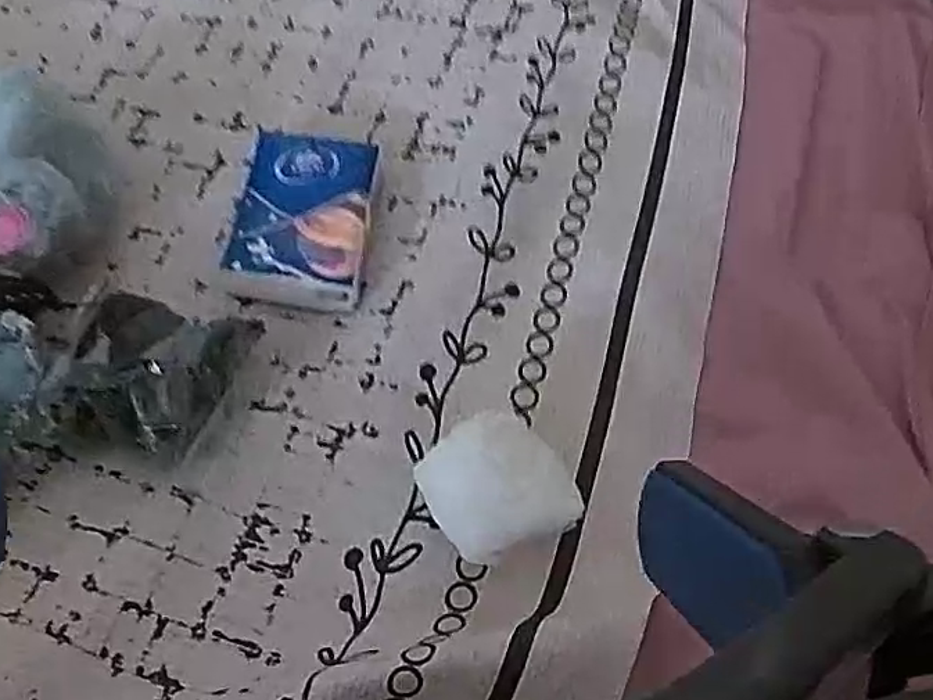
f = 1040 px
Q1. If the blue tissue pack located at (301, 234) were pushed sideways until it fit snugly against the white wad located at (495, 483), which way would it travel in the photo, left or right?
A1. Right

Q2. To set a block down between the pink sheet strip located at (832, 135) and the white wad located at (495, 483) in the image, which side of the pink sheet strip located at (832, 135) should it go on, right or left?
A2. Left

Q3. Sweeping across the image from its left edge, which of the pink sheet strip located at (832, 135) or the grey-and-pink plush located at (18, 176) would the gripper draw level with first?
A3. The grey-and-pink plush

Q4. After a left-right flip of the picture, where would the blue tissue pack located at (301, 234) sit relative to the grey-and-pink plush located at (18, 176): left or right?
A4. Left

